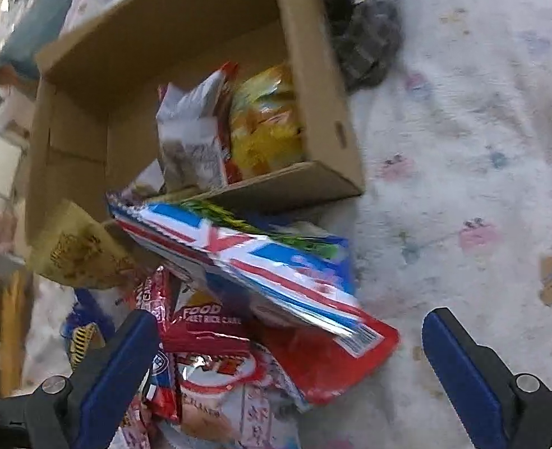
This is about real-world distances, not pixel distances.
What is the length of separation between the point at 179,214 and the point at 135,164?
0.22 meters

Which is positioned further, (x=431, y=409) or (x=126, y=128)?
(x=126, y=128)

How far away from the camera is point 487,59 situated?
0.613 feet

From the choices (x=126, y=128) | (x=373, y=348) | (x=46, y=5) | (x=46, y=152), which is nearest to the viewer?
(x=373, y=348)

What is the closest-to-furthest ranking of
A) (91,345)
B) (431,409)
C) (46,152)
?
(431,409), (91,345), (46,152)

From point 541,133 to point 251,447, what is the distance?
23.9 centimetres

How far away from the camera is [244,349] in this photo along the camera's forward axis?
15.8cm

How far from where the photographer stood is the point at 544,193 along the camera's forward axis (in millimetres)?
149

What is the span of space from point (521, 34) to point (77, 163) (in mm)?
417

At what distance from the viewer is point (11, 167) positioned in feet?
6.85

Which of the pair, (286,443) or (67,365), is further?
(67,365)

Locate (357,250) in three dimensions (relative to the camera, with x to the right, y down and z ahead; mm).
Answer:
(48, 15, 200)

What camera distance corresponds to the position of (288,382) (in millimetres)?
152

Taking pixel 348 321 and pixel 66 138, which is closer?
pixel 348 321

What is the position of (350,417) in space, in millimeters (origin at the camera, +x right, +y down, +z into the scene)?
(39, 102, 160)

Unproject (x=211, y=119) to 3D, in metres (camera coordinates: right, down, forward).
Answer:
(-0.041, -0.067, 0.211)

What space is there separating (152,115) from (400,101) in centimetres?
24.0

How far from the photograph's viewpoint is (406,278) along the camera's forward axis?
0.577ft

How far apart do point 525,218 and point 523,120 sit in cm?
6.8

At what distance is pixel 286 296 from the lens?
0.359ft

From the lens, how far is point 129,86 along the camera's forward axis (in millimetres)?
338

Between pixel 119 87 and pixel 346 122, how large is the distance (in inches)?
10.53

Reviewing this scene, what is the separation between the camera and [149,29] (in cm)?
25.5
